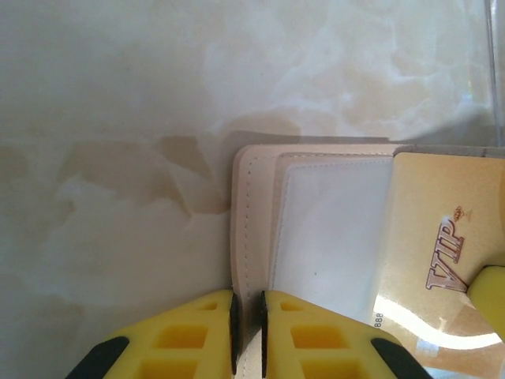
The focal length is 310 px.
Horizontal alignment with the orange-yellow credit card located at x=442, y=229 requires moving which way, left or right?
right

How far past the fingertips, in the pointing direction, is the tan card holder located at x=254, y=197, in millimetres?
8

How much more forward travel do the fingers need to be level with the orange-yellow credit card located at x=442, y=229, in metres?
0.025

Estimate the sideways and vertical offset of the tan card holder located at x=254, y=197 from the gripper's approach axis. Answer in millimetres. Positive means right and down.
[1, -32]

